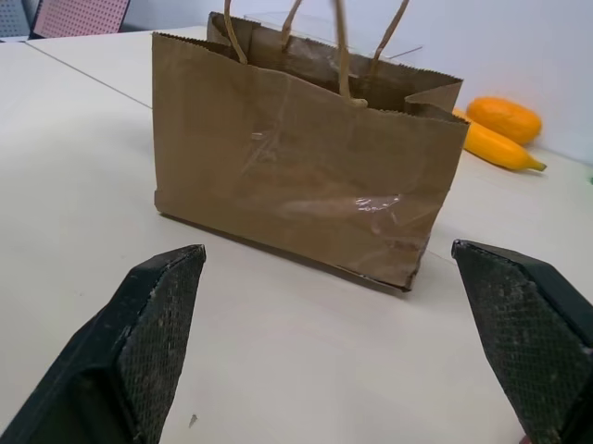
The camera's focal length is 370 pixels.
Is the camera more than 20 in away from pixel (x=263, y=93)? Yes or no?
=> no
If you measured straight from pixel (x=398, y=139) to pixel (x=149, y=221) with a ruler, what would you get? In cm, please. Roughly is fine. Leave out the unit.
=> 19
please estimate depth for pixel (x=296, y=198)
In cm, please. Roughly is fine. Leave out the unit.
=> 25
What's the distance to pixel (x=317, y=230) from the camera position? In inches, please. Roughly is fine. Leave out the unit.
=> 10
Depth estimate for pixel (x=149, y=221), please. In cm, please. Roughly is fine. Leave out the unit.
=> 28
